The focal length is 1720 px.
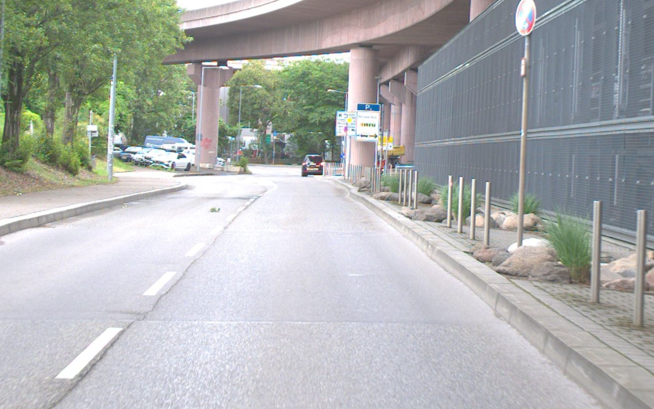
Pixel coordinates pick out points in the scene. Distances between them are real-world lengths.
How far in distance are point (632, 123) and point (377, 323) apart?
15.7 meters

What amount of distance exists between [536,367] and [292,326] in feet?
9.88

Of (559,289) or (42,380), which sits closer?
(42,380)

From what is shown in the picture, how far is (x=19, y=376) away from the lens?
11.2m

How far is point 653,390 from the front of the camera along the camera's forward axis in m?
9.81

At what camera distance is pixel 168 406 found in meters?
10.1

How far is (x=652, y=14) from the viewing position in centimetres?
2791

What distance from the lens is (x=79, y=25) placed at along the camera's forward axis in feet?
190

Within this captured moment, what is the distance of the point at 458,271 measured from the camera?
20263 millimetres

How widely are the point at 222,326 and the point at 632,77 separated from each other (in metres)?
16.5

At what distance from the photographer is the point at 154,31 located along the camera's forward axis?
70440 mm

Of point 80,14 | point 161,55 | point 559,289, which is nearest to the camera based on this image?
point 559,289

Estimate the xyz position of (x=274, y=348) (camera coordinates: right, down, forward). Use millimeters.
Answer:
(-394, 1067, 12908)

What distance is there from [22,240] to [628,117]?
10.8m

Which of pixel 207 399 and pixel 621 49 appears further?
pixel 621 49

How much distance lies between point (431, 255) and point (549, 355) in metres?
11.1

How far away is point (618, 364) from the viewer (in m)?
10.8

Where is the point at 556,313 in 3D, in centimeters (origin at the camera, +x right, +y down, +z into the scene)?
(188, 88, 1412)

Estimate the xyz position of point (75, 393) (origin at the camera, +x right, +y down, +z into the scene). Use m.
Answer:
(-1.52, 1.14, 10.39)

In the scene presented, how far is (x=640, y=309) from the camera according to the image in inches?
597

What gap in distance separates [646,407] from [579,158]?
86.3 feet

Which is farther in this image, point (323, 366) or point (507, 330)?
point (507, 330)

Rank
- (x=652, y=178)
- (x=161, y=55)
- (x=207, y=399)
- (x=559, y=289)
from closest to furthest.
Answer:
1. (x=207, y=399)
2. (x=559, y=289)
3. (x=652, y=178)
4. (x=161, y=55)
